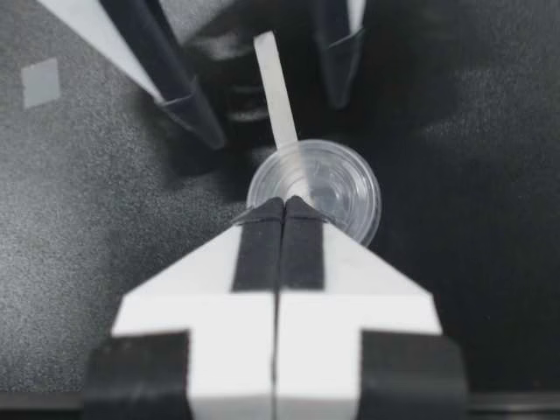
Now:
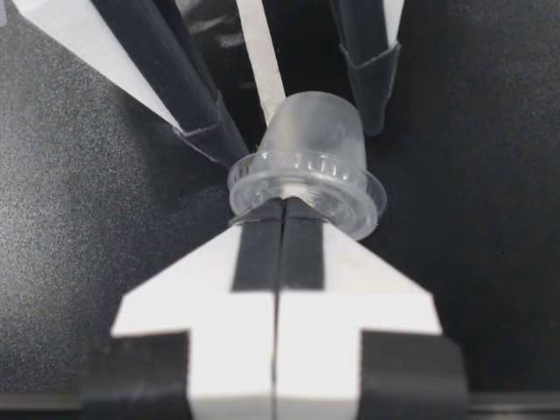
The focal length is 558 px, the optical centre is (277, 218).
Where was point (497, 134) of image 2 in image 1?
[489, 212]
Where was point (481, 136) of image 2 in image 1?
[475, 213]
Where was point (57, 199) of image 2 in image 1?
[98, 253]
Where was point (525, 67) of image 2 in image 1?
[513, 155]
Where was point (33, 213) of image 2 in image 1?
[75, 264]
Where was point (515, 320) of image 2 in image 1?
[504, 377]
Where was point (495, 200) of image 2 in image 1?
[487, 270]
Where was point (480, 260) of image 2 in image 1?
[473, 322]
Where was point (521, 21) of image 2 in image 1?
[510, 116]
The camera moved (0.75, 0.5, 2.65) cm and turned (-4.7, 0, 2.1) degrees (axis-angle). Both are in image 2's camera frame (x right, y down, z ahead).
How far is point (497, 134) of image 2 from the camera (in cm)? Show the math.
Match in image 1: (489, 212)
Lens distortion: small
Corrected for the turn = (489, 212) rotated by (4.7, 0, -2.1) degrees = (489, 158)
Disparity in y = 158 - 134 = 24 px
Pixels from centre = 158 - 218 = -60 px
Depth = (focal length * move down - pixels from centre * move ahead) / disparity = (558 * 0.5 - (-60) * 2.65) / 24 = (279 - (-159)) / 24 = 438 / 24 = 18.2 cm
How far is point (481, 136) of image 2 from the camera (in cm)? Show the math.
Match in image 1: (475, 213)
Lens distortion: small
Corrected for the turn = (475, 213) rotated by (4.7, 0, -2.1) degrees = (475, 160)
Disparity in y = 160 - 136 = 24 px
Pixels from centre = 160 - 218 = -58 px
Depth = (focal length * move down - pixels from centre * move ahead) / disparity = (558 * 0.5 - (-58) * 2.65) / 24 = (279 - (-153.7)) / 24 = 432.7 / 24 = 18.0 cm
